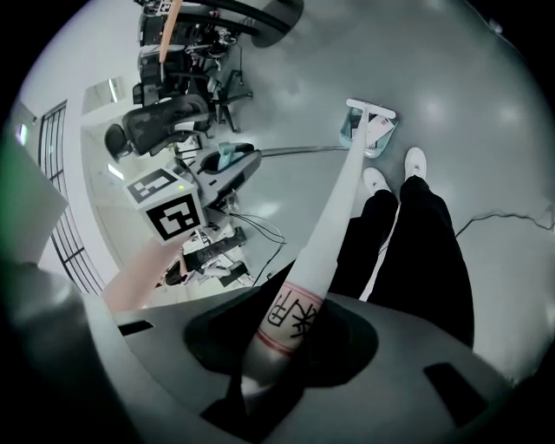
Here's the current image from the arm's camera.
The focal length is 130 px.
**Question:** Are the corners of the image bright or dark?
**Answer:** Dark, nearly black

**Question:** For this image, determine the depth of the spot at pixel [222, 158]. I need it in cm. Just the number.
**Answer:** 17.9

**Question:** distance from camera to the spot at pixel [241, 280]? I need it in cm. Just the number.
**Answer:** 399.7

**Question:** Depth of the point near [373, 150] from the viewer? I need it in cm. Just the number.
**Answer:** 53.9

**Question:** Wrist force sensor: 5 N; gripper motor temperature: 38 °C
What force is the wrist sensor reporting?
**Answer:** The wrist force sensor is reporting 5 N.

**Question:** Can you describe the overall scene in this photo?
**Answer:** This is a wide, fisheye view of an indoor room with a smooth grey floor, where a person in black trousers and white shoes is standing. A long white object with red bands and dark markings reaches from the gripper toward a light blue container on the floor. Office chairs, cables and a white cube with black square marker patterns are off to the left.

